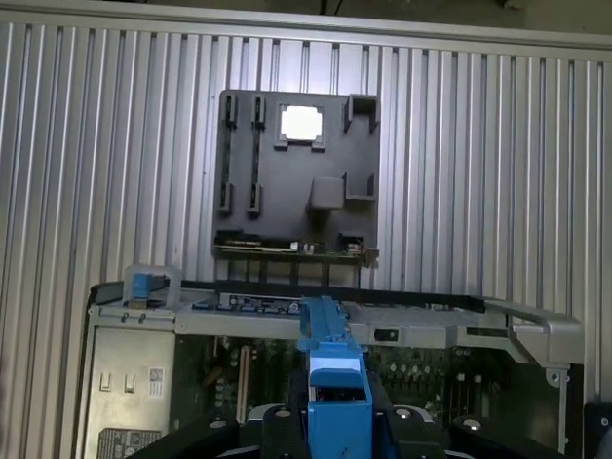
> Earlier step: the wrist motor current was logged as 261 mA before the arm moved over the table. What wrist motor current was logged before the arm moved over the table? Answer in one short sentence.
The logged wrist motor current was 261 mA.
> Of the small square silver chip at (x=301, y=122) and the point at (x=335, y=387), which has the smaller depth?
the point at (x=335, y=387)
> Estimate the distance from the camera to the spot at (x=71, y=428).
approx. 0.460 m
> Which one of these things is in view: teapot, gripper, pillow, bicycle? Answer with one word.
Gripper
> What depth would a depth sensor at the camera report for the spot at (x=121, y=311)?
approx. 0.309 m
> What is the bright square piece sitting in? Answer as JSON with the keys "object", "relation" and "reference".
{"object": "bright square piece", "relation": "in", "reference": "black tray"}
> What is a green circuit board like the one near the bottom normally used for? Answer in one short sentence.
It holds electronic components and connects them to each other.
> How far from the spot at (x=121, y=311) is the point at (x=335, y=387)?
approx. 0.254 m
